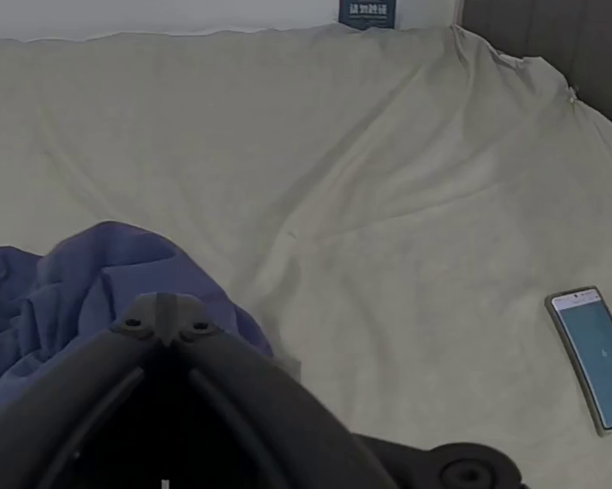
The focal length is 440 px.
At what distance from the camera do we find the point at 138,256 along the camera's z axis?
0.971 feet

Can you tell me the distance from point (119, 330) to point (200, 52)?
0.92 m

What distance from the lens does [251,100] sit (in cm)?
71.5

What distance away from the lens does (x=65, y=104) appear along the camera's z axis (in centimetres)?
64.2

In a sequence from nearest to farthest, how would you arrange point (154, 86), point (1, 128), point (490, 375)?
point (490, 375)
point (1, 128)
point (154, 86)

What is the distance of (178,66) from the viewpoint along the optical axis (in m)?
0.81

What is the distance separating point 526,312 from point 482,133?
328mm

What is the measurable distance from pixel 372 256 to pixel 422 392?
16.1 centimetres

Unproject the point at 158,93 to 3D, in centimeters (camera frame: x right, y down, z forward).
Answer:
(-25.5, -26.3, 70.7)

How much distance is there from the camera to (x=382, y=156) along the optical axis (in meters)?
0.61

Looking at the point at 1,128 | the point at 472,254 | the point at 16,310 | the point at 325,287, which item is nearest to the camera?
the point at 16,310

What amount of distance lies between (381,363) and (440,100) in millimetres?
521

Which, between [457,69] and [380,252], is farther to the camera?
[457,69]

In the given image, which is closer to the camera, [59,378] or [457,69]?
[59,378]

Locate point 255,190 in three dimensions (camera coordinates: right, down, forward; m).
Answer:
(-0.061, -0.066, 0.534)

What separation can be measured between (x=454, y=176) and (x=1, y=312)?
558 millimetres

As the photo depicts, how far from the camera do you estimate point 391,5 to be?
3.796 feet

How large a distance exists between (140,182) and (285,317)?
0.26m

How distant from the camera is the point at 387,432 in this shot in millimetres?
345

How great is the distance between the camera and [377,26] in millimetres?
1188

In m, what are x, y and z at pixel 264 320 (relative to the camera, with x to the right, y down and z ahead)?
(-0.034, 0.069, 0.396)

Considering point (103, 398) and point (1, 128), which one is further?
point (1, 128)

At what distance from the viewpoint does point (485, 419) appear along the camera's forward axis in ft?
1.18
